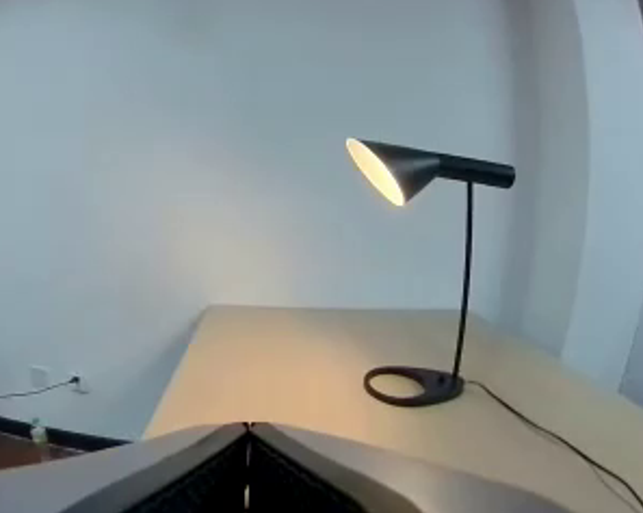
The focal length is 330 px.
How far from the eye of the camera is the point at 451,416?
51.7 centimetres

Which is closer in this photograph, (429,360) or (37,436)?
(429,360)

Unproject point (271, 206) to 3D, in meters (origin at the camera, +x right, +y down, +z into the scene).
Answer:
(-0.157, -0.162, 1.036)

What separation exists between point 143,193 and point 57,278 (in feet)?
1.514

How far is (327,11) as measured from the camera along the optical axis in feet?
3.192

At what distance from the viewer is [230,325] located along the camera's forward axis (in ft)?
2.838

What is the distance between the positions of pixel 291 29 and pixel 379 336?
998 millimetres

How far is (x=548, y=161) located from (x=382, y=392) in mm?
1116

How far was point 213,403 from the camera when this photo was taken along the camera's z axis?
1.611 ft

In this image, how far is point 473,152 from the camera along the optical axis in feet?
3.701

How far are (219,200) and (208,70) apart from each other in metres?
0.431

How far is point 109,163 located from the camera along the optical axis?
3.009 feet

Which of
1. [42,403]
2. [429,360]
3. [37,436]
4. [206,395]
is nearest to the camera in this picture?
[206,395]

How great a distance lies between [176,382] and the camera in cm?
54.3

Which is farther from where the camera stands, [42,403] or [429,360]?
[42,403]

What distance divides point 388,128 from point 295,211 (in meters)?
0.416

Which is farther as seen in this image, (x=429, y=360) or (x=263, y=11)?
(x=263, y=11)

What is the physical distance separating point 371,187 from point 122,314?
3.163 ft

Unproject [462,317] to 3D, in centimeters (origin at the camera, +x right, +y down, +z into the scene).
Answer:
(26.8, 11.2, 60.7)

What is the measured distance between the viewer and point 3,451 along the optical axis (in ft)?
2.799

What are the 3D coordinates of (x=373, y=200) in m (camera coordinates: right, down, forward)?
(0.174, -0.186, 1.091)

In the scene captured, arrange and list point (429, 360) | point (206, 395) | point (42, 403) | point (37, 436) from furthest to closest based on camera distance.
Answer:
point (42, 403)
point (37, 436)
point (429, 360)
point (206, 395)

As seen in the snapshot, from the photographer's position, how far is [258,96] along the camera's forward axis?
0.977 meters
